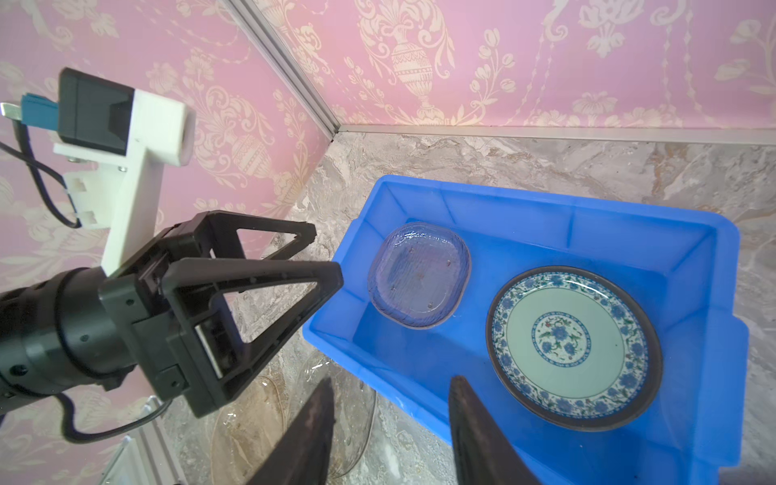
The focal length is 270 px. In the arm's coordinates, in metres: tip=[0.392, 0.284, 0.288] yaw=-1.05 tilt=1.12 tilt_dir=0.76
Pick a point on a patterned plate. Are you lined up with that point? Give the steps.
Patterned plate: at (572, 337)
Where the gripper would land if lowered vertically: (497, 424)
Gap right in the picture ≈ 0.093 m
Gap up in the picture ≈ 0.072 m
Picture right, in the arm's axes = (cos(yaw), sin(yaw)) = (cos(-1.05), sin(-1.05)) = (0.498, -0.867)
Picture up, in the arm's axes = (-sin(yaw), cos(yaw)) = (0.867, 0.498)
Move = gap right × picture right + gap up × picture up = 0.093 × (0.498, -0.867) + 0.072 × (0.867, 0.498) = (0.109, -0.045) m
New position = tip + move = (0.392, 0.284) + (0.109, -0.045) = (0.501, 0.239) m
Distance to move = √(0.109² + (-0.045)²) = 0.118 m
Lined up (within 0.02 m)? 0.118 ≥ 0.02, so no
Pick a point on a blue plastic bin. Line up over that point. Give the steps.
Blue plastic bin: at (667, 253)
Where the gripper would land if lowered vertically: (497, 424)
Gap right in the picture ≈ 0.190 m
Gap up in the picture ≈ 0.128 m
Picture right, in the arm's axes = (cos(yaw), sin(yaw)) = (cos(-1.05), sin(-1.05)) = (0.498, -0.867)
Picture up, in the arm's axes = (-sin(yaw), cos(yaw)) = (0.867, 0.498)
Move = gap right × picture right + gap up × picture up = 0.190 × (0.498, -0.867) + 0.128 × (0.867, 0.498) = (0.206, -0.101) m
New position = tip + move = (0.392, 0.284) + (0.206, -0.101) = (0.598, 0.183) m
Distance to move = √(0.206² + (-0.101)²) = 0.229 m
Lined up before the move (within 0.02 m)? 0.229 ≥ 0.02, so no
